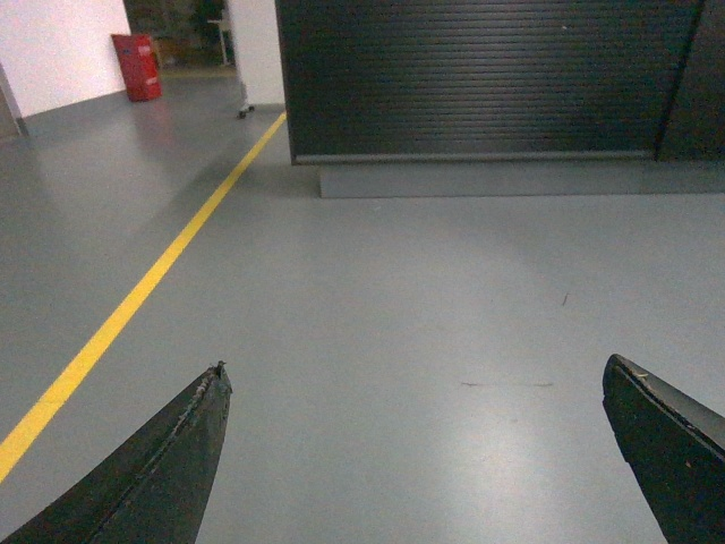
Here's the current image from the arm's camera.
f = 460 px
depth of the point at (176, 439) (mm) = 77
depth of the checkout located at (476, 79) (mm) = 1572
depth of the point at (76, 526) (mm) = 61
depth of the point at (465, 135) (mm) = 1659
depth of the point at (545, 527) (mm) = 664
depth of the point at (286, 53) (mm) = 1539
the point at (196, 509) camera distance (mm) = 85
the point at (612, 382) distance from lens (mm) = 95
